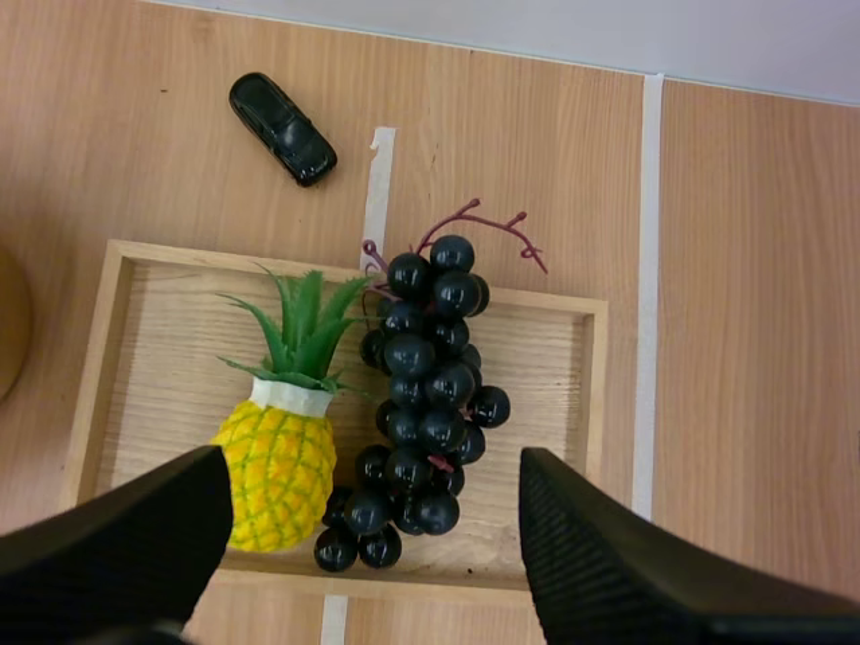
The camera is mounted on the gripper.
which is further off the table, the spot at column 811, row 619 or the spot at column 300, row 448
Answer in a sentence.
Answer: The spot at column 811, row 619 is higher.
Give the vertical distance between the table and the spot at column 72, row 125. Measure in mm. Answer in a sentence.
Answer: It's 0 millimeters up.
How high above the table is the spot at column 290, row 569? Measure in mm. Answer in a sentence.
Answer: It's 17 millimeters up.
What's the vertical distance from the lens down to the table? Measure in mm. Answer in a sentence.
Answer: It's 291 millimeters up.
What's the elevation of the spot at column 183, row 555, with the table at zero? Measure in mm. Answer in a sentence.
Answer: It's 187 millimeters up.
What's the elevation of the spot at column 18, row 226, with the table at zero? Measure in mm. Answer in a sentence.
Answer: It's 0 millimeters up.
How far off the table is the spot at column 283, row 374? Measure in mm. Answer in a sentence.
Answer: It's 62 millimeters up.
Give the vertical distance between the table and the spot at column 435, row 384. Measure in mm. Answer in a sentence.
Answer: Its height is 71 millimeters.
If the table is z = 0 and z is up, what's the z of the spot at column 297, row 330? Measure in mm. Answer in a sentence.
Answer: It's 57 millimeters up.
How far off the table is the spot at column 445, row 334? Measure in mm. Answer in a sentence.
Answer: It's 57 millimeters up.
